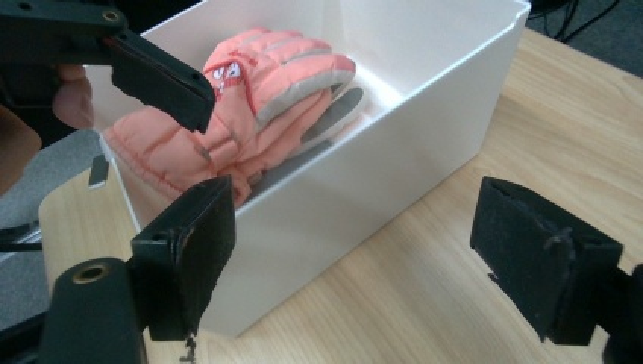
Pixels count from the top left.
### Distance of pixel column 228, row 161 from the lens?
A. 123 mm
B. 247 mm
B

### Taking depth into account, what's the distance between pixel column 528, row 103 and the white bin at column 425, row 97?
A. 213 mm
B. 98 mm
A

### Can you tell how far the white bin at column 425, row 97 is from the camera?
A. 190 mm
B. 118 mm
A

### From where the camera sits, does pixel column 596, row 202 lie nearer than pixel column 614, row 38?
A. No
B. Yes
B

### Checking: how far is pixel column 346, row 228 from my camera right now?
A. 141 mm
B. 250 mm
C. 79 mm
B

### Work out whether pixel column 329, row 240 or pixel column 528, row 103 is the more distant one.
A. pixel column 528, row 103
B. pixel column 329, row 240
A

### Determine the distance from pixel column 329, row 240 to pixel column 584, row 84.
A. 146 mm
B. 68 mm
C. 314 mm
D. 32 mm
C

